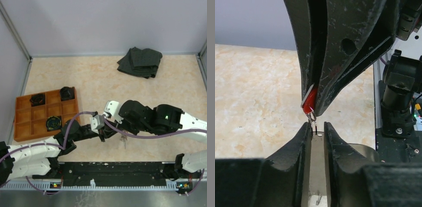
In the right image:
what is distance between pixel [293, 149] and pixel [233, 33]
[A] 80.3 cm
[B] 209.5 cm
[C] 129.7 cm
[A]
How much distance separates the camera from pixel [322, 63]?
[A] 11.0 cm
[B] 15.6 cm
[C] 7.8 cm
[A]
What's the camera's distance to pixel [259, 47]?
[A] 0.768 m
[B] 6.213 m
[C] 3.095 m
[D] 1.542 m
[A]
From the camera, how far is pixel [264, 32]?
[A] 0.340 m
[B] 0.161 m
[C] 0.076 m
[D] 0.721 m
[D]
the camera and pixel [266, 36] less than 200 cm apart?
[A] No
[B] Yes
[B]
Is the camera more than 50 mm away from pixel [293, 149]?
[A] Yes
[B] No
[A]
